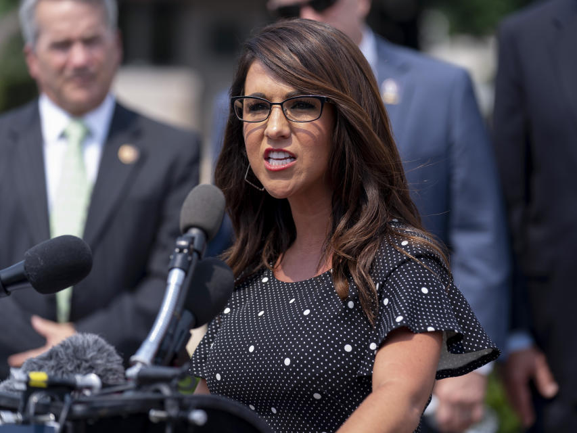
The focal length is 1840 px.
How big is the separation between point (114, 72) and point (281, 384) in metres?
5.13

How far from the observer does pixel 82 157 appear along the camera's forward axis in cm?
951

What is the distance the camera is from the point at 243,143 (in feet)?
20.5

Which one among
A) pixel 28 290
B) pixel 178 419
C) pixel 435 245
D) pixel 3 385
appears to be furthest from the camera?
pixel 28 290

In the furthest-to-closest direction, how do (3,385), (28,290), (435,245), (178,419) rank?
(28,290)
(435,245)
(3,385)
(178,419)

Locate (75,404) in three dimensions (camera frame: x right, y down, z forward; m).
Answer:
(-0.40, 0.36, 3.49)

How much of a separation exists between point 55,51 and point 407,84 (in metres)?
1.85

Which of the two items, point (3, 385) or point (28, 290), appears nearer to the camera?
point (3, 385)

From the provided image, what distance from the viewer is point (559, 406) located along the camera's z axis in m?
9.23

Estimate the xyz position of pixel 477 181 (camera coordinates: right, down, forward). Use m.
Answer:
(0.94, -0.17, 9.21)

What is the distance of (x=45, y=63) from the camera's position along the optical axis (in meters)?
9.68

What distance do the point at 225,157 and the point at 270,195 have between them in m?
0.27

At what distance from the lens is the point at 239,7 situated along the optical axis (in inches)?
1546

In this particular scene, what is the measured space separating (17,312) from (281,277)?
323cm

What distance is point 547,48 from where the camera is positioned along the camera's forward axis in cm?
935

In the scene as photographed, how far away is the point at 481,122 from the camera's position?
9.41m

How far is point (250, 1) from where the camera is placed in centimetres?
3910

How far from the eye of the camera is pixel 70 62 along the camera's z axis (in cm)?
954

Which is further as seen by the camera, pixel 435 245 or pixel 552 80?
pixel 552 80

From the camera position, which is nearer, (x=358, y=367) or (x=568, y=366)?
(x=358, y=367)

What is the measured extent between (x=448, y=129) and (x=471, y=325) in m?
4.34

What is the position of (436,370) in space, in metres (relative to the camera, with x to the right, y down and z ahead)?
(0.40, 0.41, 4.92)

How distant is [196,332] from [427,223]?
2.09 m
